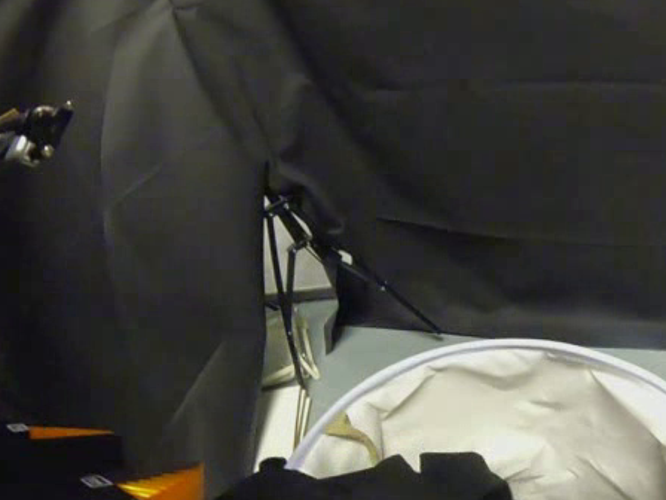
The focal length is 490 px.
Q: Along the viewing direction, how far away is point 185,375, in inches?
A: 38.6
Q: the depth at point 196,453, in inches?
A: 39.2
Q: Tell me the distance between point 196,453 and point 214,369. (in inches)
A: 8.7
